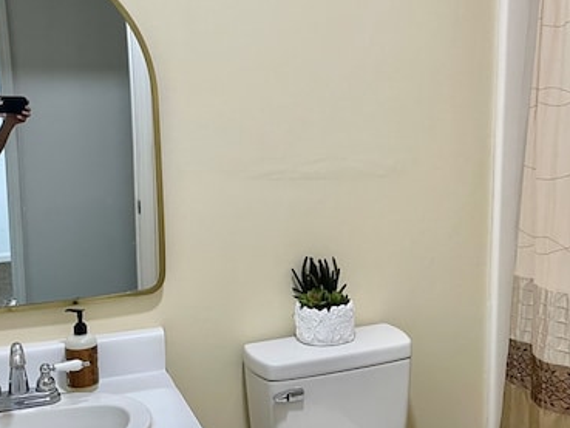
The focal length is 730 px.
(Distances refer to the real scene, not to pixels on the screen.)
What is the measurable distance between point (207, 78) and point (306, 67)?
0.82 ft

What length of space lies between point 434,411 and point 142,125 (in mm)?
1146

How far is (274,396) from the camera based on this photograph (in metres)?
1.70

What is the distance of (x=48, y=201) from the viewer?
5.37ft

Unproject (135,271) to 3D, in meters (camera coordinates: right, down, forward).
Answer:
(-0.34, 0.13, 1.70)

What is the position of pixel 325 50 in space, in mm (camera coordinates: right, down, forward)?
(100, -402, 1815)

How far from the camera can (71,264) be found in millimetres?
1652

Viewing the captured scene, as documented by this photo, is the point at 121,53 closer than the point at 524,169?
Yes

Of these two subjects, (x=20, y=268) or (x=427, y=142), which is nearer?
(x=20, y=268)

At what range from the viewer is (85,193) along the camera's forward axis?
5.45 ft

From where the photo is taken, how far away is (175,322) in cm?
176

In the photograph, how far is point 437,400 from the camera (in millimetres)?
2072

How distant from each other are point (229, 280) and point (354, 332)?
34cm

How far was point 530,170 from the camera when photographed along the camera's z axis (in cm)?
194

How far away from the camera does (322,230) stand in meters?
1.87

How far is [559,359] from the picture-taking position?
1.82 m

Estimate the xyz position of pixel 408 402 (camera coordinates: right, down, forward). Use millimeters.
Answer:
(344, 525, 1997)

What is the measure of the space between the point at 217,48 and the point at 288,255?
0.53 m

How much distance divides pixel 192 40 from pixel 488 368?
4.08 ft

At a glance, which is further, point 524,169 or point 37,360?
point 524,169

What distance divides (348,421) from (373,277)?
389 millimetres
